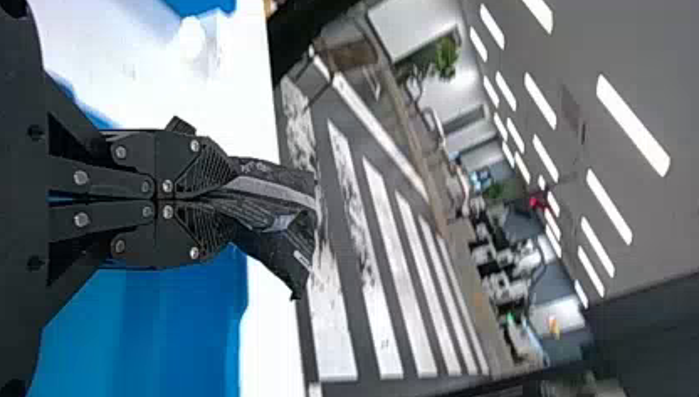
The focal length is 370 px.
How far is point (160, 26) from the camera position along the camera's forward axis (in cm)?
48.3

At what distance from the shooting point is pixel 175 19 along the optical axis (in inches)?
20.57

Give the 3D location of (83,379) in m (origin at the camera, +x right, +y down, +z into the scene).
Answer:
(-0.180, 0.123, 0.247)

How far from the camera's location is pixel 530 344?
21.659 ft

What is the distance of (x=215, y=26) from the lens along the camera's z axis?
627 mm

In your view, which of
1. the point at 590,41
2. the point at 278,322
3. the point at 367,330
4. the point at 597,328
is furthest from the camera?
the point at 590,41

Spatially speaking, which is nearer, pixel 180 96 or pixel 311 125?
pixel 180 96

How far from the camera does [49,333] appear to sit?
24.2 centimetres

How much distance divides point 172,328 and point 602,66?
15.588ft

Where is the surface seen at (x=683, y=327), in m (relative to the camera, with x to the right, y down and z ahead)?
(0.997, 0.385, 1.076)

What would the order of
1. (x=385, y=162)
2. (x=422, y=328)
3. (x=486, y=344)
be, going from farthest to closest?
1. (x=486, y=344)
2. (x=385, y=162)
3. (x=422, y=328)

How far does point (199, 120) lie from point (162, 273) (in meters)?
0.227

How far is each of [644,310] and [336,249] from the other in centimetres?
168.4

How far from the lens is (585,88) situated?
4298 mm

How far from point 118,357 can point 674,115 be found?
414.3 cm

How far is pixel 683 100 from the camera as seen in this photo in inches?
114.04

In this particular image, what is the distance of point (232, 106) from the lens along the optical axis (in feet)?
1.855

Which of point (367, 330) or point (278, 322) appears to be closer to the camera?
point (278, 322)

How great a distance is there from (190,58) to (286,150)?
191.5cm

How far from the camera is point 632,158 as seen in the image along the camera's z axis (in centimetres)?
393.1

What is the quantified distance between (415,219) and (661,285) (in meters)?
3.923

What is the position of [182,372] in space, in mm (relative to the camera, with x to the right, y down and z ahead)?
(-128, 133, 278)

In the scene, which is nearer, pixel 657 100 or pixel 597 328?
pixel 597 328
